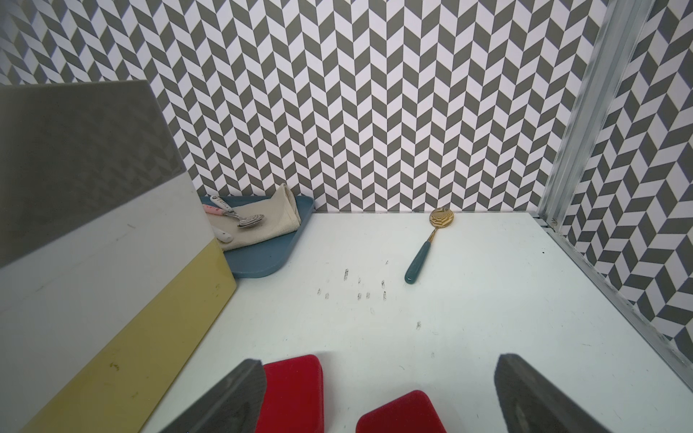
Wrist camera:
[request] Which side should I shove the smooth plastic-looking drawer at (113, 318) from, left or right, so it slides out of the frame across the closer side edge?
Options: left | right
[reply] right
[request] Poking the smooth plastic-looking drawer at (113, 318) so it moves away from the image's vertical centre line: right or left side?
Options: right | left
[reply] right
